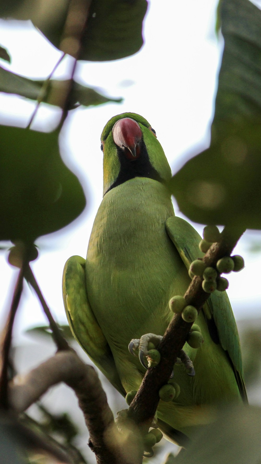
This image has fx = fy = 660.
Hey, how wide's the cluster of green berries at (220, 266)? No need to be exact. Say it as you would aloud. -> Three centimetres
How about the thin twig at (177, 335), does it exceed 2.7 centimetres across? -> Nope
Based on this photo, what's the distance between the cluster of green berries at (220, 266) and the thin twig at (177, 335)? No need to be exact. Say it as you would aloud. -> Six centimetres
